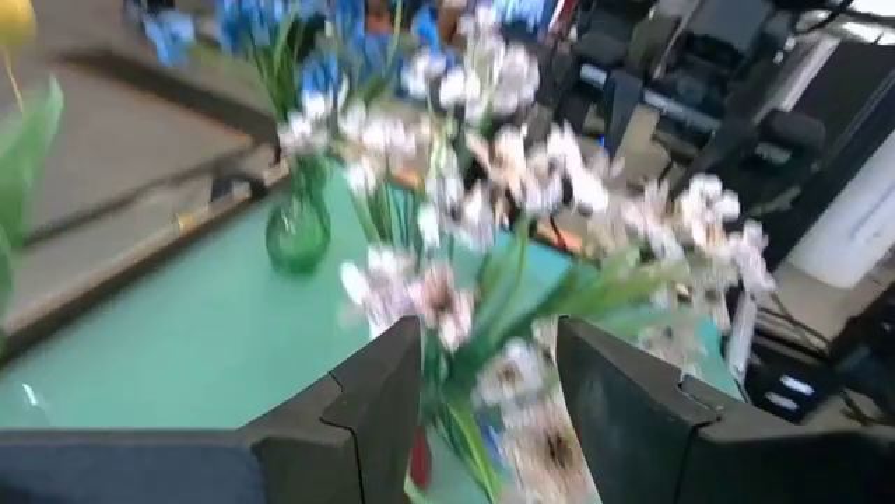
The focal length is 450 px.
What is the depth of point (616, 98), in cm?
33.2
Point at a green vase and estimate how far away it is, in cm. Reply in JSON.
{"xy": [299, 235], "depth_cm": 51.2}
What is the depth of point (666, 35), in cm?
31.9
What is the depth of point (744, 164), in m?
0.33
